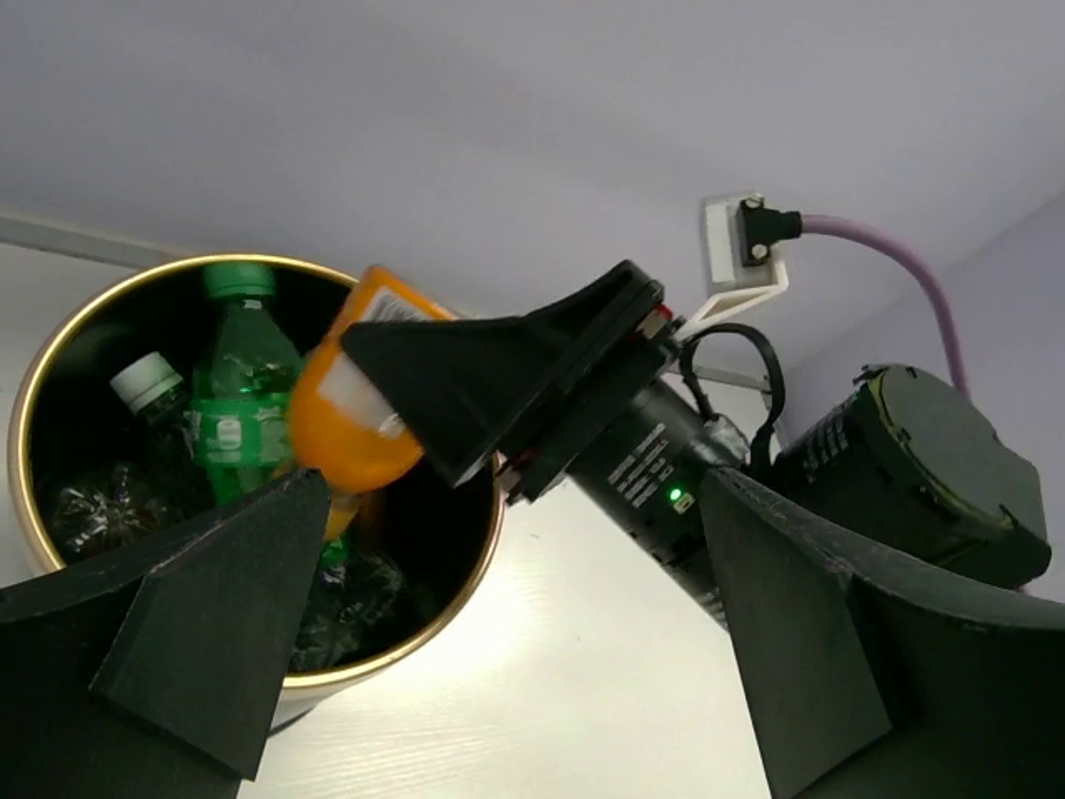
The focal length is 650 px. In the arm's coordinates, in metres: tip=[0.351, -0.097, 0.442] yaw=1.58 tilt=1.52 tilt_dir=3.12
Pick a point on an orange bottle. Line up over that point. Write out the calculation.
Orange bottle: at (345, 433)
Spot straight below the gripper: (224, 742)
Gap right in the image ≈ -0.015 m, ignoring height (the point only appears right of the landing spot because of the viewpoint)
Gap up in the image ≈ 0.079 m
Image right, in the arm's axes = (cos(yaw), sin(yaw)) = (cos(1.58), sin(1.58)) = (-0.009, 1.000)
Image up, in the arm's axes = (-sin(yaw), cos(yaw)) = (-1.000, -0.009)
Move = gap right × image right + gap up × image up = -0.015 × (-0.009, 1.000) + 0.079 × (-1.000, -0.009) = (-0.079, -0.016) m
New position = tip + move = (0.351, -0.097) + (-0.079, -0.016) = (0.272, -0.113) m
Length of the move = √((-0.079)² + (-0.016)²) = 0.081 m
Already lined up (within 0.02 m)? 0.081 ≥ 0.02, so no
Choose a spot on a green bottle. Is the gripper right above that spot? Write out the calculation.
Green bottle: at (250, 370)
Spot straight below the gripper: (224, 742)
Gap right in the image ≈ -0.058 m, ignoring height (the point only appears right of the landing spot because of the viewpoint)
Gap up in the image ≈ 0.125 m
Image right, in the arm's axes = (cos(yaw), sin(yaw)) = (cos(1.58), sin(1.58)) = (-0.009, 1.000)
Image up, in the arm's axes = (-sin(yaw), cos(yaw)) = (-1.000, -0.009)
Move = gap right × image right + gap up × image up = -0.058 × (-0.009, 1.000) + 0.125 × (-1.000, -0.009) = (-0.124, -0.059) m
New position = tip + move = (0.351, -0.097) + (-0.124, -0.059) = (0.227, -0.156) m
Length of the move = √((-0.124)² + (-0.059)²) = 0.137 m
Lined up (within 0.02 m)? 0.137 ≥ 0.02, so no
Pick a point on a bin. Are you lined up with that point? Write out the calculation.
Bin: at (438, 531)
Spot straight below the gripper: (224, 742)
Gap right in the image ≈ 0.074 m
Gap up in the image ≈ 0.100 m
Image right, in the arm's axes = (cos(yaw), sin(yaw)) = (cos(1.58), sin(1.58)) = (-0.009, 1.000)
Image up, in the arm's axes = (-sin(yaw), cos(yaw)) = (-1.000, -0.009)
Move = gap right × image right + gap up × image up = 0.074 × (-0.009, 1.000) + 0.100 × (-1.000, -0.009) = (-0.101, 0.073) m
New position = tip + move = (0.351, -0.097) + (-0.101, 0.073) = (0.250, -0.024) m
Length of the move = √((-0.101)² + 0.073²) = 0.125 m
Lined up (within 0.02 m)? 0.125 ≥ 0.02, so no
